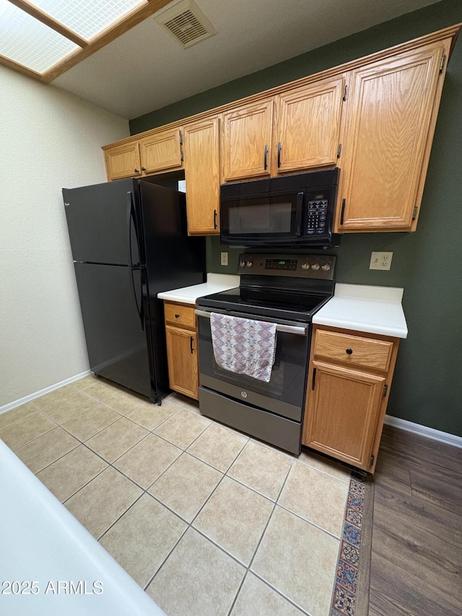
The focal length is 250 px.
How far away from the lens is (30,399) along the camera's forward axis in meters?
2.11

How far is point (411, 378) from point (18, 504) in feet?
6.78

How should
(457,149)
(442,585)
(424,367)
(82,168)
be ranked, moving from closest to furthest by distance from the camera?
(442,585) < (457,149) < (424,367) < (82,168)

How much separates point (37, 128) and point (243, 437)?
9.17 ft

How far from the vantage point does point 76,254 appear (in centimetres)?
214

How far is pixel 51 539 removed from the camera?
476mm

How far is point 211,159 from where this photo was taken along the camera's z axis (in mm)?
1760

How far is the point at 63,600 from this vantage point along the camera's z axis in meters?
0.41

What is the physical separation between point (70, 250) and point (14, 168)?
66cm

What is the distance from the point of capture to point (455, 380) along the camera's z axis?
1.60 m

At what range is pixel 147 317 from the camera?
6.13ft

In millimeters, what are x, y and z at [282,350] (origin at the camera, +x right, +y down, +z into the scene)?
(291, 240, 1409)

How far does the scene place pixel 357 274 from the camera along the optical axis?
68.2 inches

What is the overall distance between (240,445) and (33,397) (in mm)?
1810

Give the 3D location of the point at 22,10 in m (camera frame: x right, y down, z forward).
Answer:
(-1.12, -1.59, 1.34)

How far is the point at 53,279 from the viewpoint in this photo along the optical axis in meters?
2.15

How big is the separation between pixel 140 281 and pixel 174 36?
1531mm

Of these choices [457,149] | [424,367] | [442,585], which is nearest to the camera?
[442,585]

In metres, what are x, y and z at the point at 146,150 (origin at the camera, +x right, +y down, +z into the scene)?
(-0.69, -1.28, 2.04)

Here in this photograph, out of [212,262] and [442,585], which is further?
[212,262]

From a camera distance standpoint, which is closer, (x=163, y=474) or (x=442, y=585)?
(x=442, y=585)

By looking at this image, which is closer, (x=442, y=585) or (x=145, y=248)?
(x=442, y=585)

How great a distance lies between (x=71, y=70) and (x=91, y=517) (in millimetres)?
2839
